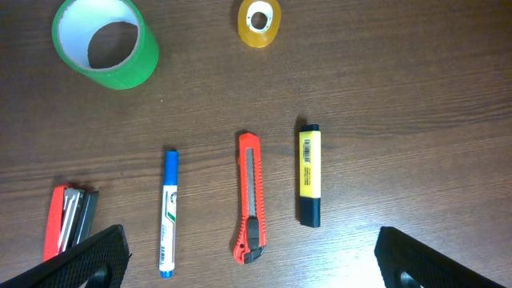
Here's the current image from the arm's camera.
If the yellow highlighter seen at (310, 139) is handed over to where the green-edged tape roll seen at (84, 15) sits, which way does it travel in the image, left or right?
Left.
Cropping steadily from the left border, which object starts losing pixels first: the green-edged tape roll seen at (84, 15) or the orange plastic utility knife seen at (251, 243)?
The green-edged tape roll.
A scan reads the image's pixels row by row starting from the top. Which does it reach first, the yellow highlighter seen at (310, 139) or the yellow tape roll seen at (258, 36)?
The yellow tape roll.
